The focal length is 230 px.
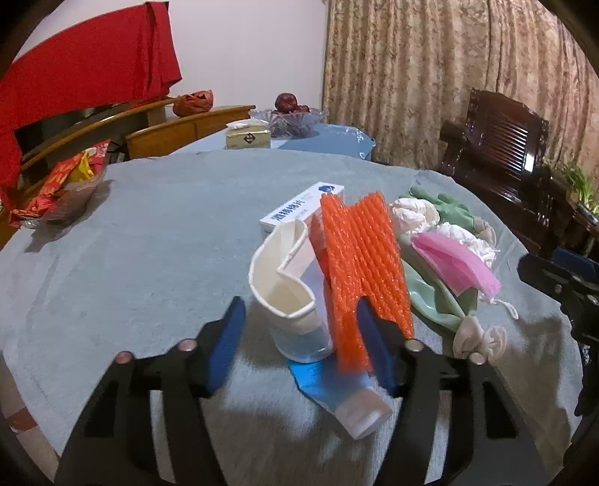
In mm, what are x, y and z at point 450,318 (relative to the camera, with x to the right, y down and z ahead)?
(121, 59, 152)

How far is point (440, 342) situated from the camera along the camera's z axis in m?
0.150

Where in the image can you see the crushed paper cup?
[292,299]

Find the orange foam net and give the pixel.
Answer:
(359, 269)

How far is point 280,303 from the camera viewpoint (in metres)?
0.110

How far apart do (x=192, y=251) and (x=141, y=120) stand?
3.854ft

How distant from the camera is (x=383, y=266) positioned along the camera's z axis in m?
0.145

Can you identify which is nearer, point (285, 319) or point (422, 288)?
point (285, 319)

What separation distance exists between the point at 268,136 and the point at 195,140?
81.2 centimetres

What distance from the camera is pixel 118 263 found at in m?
0.213

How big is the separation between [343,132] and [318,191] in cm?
70.8

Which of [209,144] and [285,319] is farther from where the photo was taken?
[209,144]

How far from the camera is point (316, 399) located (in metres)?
0.118

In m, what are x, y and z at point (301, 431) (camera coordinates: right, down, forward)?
(0.000, 0.112, 0.105)

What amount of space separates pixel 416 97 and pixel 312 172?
1.948 meters

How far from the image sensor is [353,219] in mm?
168

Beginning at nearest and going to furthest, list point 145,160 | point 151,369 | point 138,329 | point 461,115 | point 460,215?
point 151,369
point 138,329
point 460,215
point 145,160
point 461,115

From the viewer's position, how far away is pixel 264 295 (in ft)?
0.357

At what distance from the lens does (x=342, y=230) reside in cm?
15.9

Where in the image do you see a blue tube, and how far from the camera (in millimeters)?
(344,396), 112 millimeters
